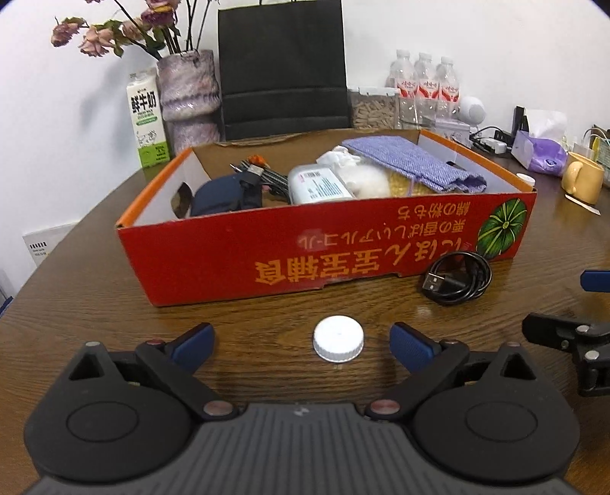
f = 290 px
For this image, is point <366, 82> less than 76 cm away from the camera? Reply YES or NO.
YES
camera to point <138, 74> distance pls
47.5 cm
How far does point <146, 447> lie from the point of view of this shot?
4.0 cm
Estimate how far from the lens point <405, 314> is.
18.3 cm
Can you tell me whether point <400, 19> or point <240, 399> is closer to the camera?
point <240, 399>
